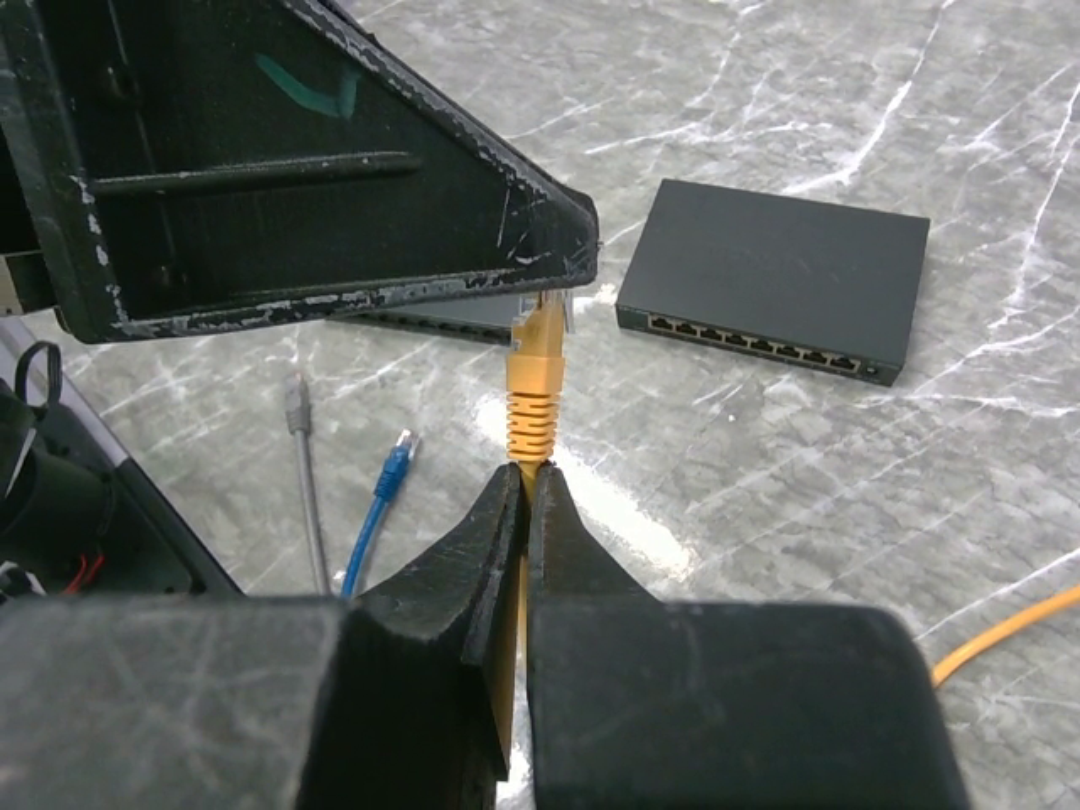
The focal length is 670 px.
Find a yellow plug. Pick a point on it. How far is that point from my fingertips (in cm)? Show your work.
Where the fingertips would meet: pixel (529, 484), depth ≈ 14.9 cm
Yellow plug: pixel (534, 363), depth ≈ 13.5 cm
Forward = object depth − fingertip depth = 13.5 − 14.9 = -1.4 cm
Right of the fingertips ≈ 0.2 cm
Down from the fingertips ≈ -2.6 cm
Total distance = √(forward² + right² + down²) = √((-1.4)² + 0.2² + (-2.6)²) = 3.0 cm
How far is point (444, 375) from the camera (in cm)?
41.9
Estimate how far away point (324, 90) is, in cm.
10.8
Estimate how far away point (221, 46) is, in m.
0.105
